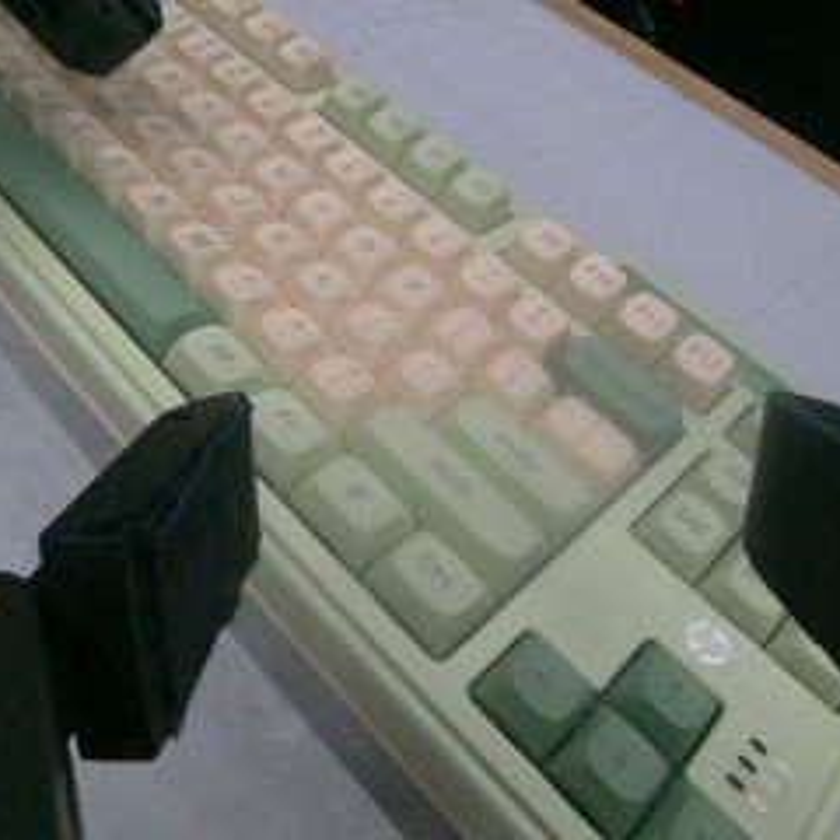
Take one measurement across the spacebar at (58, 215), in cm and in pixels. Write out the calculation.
Actual size: about 1.6 cm
Endpoints: (40, 232), (87, 190)
Size in the image = sqrt((87 - 40)^2 + (232 - 190)^2) = 63 px
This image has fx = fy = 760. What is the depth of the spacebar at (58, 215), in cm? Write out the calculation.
Distance = focal length * actual size / size in the image = 760 * 1.6 / 63 = 19.3 cm
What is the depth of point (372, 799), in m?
0.148
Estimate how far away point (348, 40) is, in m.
0.365
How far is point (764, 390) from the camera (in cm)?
21.8
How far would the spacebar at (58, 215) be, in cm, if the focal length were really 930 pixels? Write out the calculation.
Distance = focal length * actual size / size in the image = 930 * 1.6 / 63 = 23.6 cm
